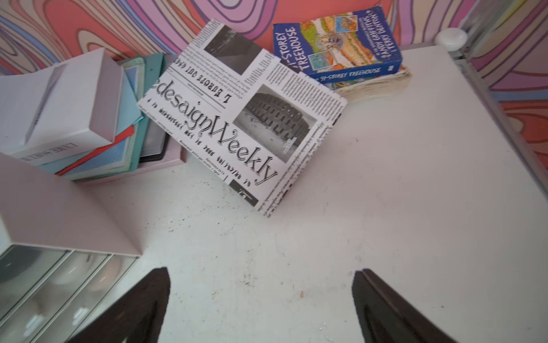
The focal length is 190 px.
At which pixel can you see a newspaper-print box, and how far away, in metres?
[237, 119], 0.273 metres

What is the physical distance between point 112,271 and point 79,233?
8.5cm

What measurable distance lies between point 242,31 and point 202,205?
0.327 meters

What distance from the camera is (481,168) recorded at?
268 millimetres

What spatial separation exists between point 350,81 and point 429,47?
20.5cm

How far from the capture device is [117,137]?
0.324 metres

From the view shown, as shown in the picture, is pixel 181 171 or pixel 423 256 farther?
pixel 181 171

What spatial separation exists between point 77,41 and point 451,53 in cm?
76.1

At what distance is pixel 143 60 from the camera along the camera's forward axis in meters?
0.388

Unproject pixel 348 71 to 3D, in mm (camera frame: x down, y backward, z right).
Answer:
(-152, -314, 136)

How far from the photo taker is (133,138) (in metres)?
0.321

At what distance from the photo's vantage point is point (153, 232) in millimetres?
290

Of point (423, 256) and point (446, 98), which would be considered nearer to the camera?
point (423, 256)

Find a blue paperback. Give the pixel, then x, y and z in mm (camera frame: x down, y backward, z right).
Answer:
(338,47), at (-199, -332, 127)

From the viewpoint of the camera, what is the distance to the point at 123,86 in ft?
1.203

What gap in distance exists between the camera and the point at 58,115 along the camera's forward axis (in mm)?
304

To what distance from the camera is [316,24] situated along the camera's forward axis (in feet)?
1.189

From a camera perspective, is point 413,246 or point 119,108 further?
point 119,108

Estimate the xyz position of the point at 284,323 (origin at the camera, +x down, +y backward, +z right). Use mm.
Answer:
(166, -224, 23)
